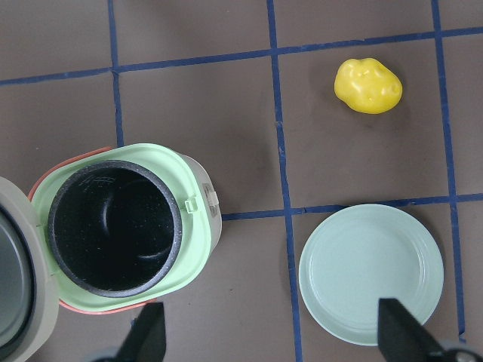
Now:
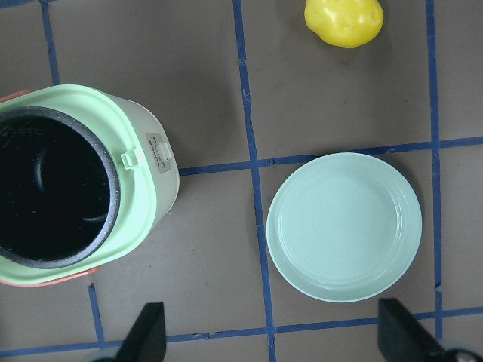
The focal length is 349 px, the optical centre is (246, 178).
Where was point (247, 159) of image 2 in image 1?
[282, 207]
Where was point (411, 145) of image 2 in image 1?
[431, 199]
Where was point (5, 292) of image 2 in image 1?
[56, 323]
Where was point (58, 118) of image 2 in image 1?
[137, 170]
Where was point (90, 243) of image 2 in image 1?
[154, 276]
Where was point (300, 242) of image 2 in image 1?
[329, 286]
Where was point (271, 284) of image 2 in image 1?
[301, 326]
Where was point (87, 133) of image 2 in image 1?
[160, 183]
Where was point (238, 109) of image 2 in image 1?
[275, 164]
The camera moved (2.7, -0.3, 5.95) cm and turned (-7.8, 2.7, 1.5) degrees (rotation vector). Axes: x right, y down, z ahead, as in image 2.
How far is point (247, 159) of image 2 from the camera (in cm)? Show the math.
In image 1: (282, 207)
Lens distortion: small
Corrected for the turn = (282, 207) rotated by (7.8, -2.7, -1.5) degrees = (265, 159)
Disparity in x = 265 - 247 = 18 px
Pixels from centre = 265 - 246 = 19 px
Depth = (focal length × move right - pixels from centre × move ahead) / disparity = (349 × 2.7 - 19 × 5.95) / 18 = (942.3 - 113.05) / 18 = 829.25 / 18 = 46.1 cm
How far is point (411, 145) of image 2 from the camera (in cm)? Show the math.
In image 1: (431, 199)
Lens distortion: small
Corrected for the turn = (431, 199) rotated by (7.8, -2.7, -1.5) degrees = (411, 147)
Disparity in y = 147 - 145 = 2 px, too small to triangulate
Depth by eye ≈ 46.0 cm
